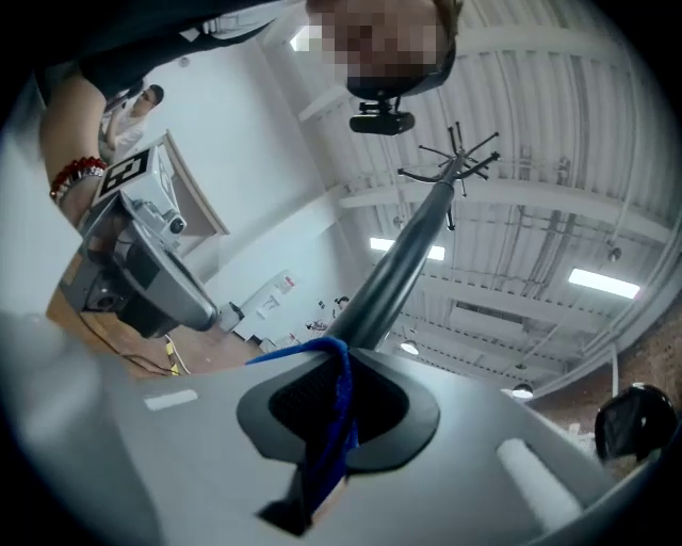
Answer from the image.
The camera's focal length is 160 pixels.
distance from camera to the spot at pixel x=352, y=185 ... 291 centimetres.
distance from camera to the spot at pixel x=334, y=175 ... 282 centimetres.
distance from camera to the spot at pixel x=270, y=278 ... 238 centimetres.
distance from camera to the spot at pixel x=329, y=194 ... 277 centimetres.
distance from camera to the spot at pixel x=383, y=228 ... 335 centimetres.
